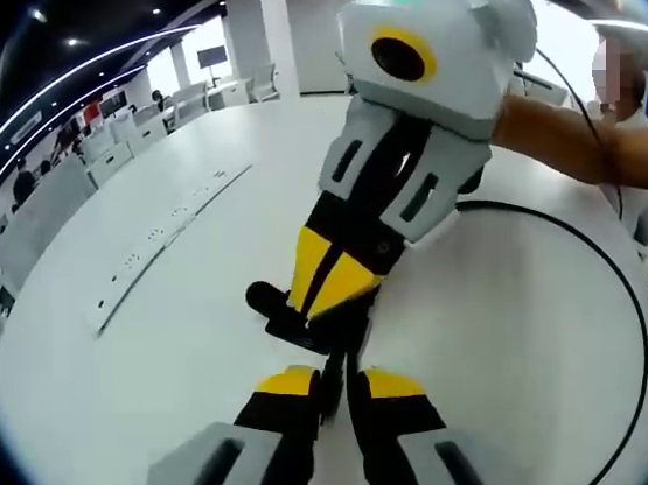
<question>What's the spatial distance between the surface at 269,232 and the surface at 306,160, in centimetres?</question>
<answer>14.4 centimetres</answer>
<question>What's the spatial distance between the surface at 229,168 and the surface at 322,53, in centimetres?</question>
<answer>487.5 centimetres</answer>
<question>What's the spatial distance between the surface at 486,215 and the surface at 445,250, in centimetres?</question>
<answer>7.4 centimetres</answer>
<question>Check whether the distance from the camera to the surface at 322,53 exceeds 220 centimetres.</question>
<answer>yes</answer>
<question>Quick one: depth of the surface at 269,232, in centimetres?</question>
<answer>22.1 centimetres</answer>
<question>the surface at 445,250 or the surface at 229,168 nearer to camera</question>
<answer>the surface at 445,250</answer>
